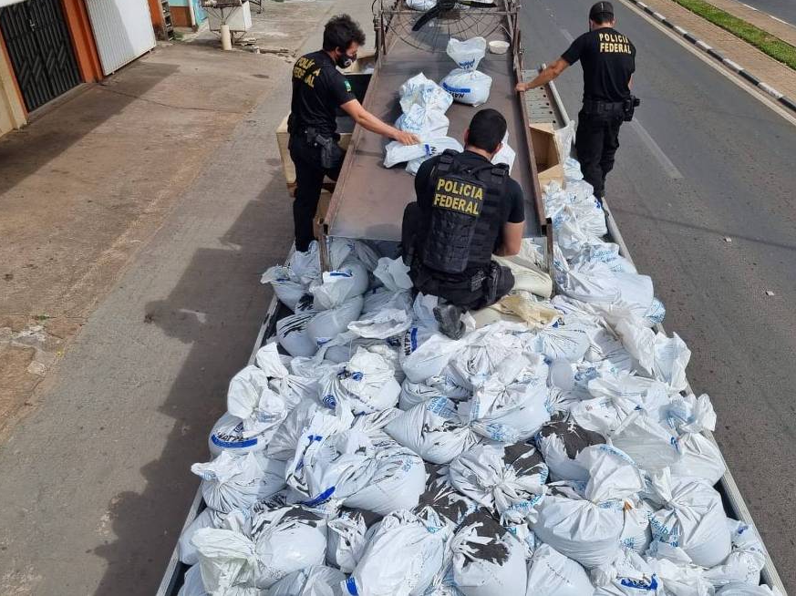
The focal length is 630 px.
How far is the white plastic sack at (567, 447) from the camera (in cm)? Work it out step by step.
Edges: (534, 440), (586, 471)
True size ≈ 27.1 cm
Size in the image = sqrt((586 - 534)^2 + (471 - 440)^2) = 61 px
Depth = focal length * true size / size in the image = 630 * 27.1 / 61 = 279.9 cm
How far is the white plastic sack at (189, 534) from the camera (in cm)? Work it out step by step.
Edges: (212, 510), (179, 561)
True size ≈ 26.7 cm
Size in the image = sqrt((212 - 179)^2 + (561 - 510)^2) = 61 px
Depth = focal length * true size / size in the image = 630 * 26.7 / 61 = 275.8 cm
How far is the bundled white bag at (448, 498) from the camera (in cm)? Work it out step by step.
Edges: (430, 473), (467, 517)
True size ≈ 24.5 cm
Size in the image = sqrt((467 - 430)^2 + (517 - 473)^2) = 57 px
Depth = focal length * true size / size in the image = 630 * 24.5 / 57 = 270.8 cm
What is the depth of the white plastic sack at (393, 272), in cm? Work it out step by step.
Edges: (373, 274), (408, 274)
True size ≈ 21.8 cm
Size in the image = 408 - 373 = 35 px
Depth = focal length * true size / size in the image = 630 * 21.8 / 35 = 392.4 cm
